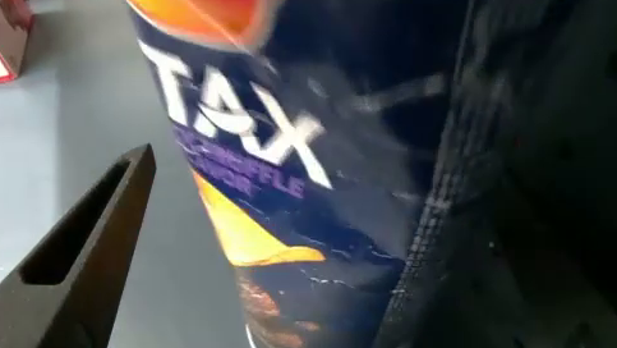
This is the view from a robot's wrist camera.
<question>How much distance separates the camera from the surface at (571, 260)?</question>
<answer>0.084m, roughly.</answer>
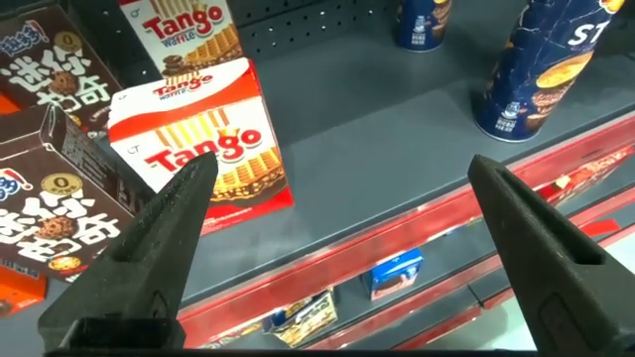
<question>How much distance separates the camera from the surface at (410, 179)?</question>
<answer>0.333m, roughly.</answer>
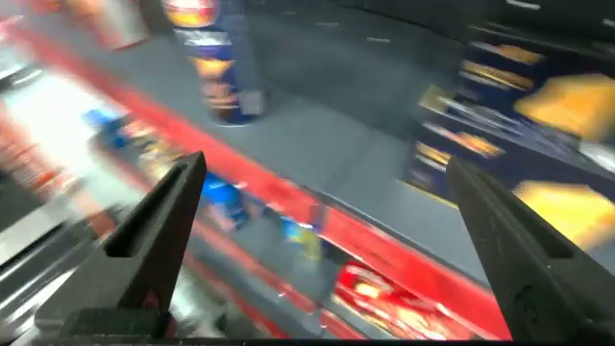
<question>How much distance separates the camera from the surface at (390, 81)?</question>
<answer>0.478m, roughly.</answer>
